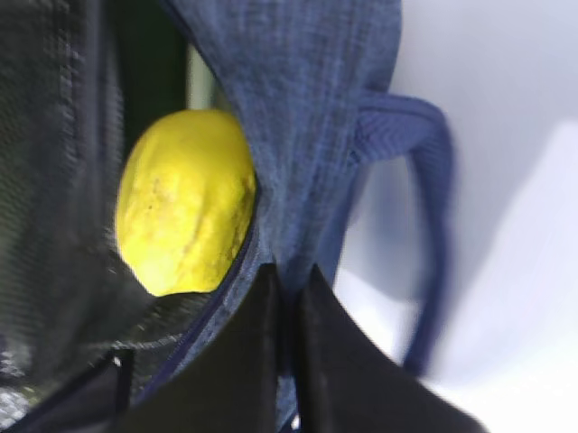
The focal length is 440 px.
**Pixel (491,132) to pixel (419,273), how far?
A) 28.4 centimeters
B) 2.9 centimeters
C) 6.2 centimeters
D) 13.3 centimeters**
C

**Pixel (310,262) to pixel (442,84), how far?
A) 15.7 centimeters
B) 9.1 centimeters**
B

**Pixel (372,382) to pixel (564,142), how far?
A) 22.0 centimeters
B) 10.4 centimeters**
B

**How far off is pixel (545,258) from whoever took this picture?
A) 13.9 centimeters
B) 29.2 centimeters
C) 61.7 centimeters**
A

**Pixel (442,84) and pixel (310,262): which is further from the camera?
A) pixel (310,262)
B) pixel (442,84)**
B

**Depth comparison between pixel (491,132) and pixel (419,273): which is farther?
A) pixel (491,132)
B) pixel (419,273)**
B

